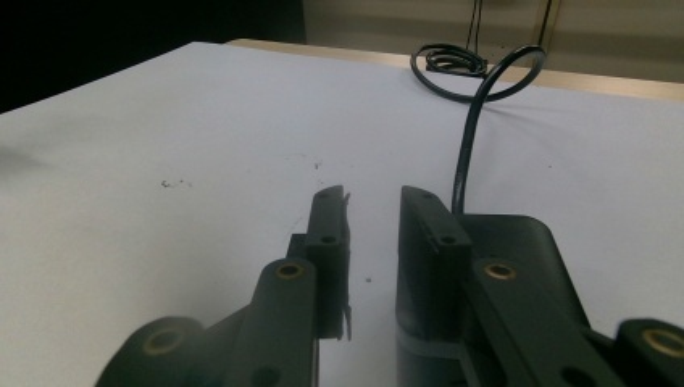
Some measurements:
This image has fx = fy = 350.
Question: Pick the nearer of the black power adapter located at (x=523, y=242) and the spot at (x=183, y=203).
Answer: That would be the black power adapter located at (x=523, y=242).

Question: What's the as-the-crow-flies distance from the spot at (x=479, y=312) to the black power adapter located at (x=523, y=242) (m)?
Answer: Around 0.082 m, point to point.

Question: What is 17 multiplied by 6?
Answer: 17 multiplied by 6 is 102.

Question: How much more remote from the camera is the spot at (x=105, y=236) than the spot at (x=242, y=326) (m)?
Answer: Looks like 0.194 m.

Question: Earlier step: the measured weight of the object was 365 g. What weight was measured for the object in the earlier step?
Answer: The measured weight was 365 g.

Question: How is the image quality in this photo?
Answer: The photo is rather dim and a little soft, with a dark area in the upper left corner.

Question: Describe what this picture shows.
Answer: A dark two-fingered gripper reaches over a white surface, with a smooth black object beside its right finger and a black cable running from it to a loop near the back edge.

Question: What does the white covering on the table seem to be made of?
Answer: It looks like a sheet of paper or a similar smooth, thin material.

